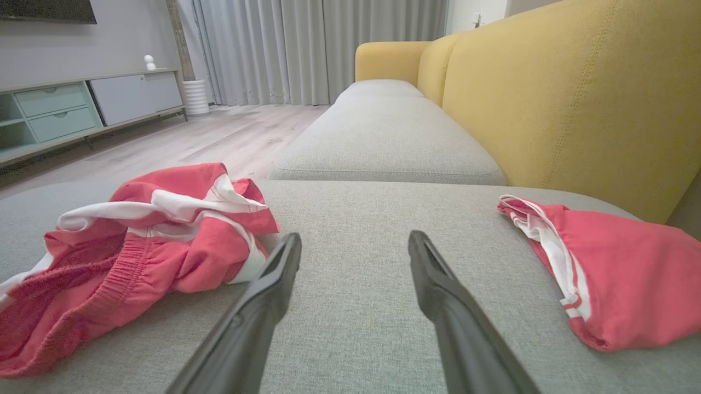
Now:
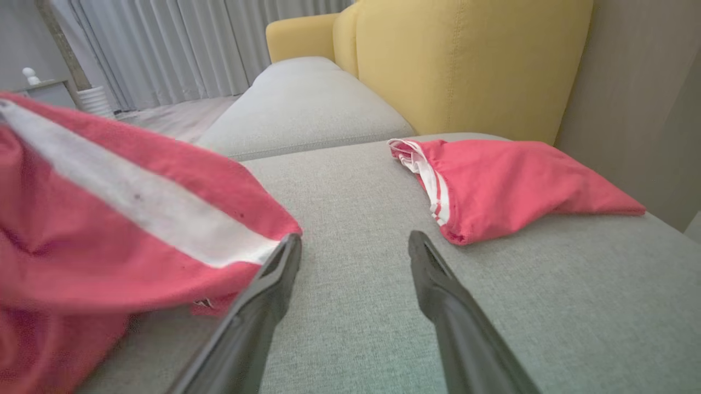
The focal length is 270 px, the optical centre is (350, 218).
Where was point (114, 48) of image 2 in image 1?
[220, 49]
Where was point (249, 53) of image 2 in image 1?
[335, 68]
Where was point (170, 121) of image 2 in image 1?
[254, 120]
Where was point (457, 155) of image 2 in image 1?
[585, 230]
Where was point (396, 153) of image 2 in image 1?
[507, 209]
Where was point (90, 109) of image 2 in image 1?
[190, 98]
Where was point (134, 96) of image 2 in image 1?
[228, 92]
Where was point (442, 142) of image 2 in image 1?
[564, 208]
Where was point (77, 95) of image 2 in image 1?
[182, 84]
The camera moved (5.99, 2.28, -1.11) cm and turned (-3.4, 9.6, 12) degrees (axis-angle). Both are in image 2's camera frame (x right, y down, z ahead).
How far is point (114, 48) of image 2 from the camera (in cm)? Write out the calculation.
In image 1: (220, 49)
Lens distortion: too large to triangulate
Depth by eye: about 292.0 cm
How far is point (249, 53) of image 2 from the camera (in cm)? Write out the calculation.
In image 1: (335, 68)
Lens distortion: small
Without the rotation = (335, 68) rotated by (3.4, -9.6, -12) degrees = (252, 53)
Parallax in x = 252 - 249 = 3 px, too small to triangulate
Depth by eye: about 317.8 cm
